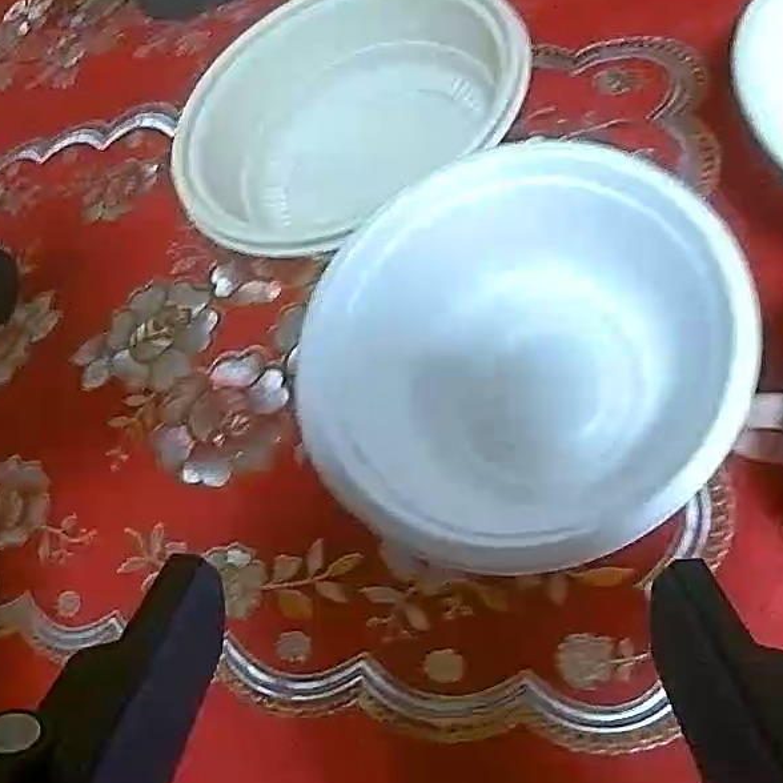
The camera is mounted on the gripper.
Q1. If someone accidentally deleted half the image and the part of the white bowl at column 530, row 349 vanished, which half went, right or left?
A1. right

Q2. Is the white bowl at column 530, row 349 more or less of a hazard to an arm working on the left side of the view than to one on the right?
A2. less

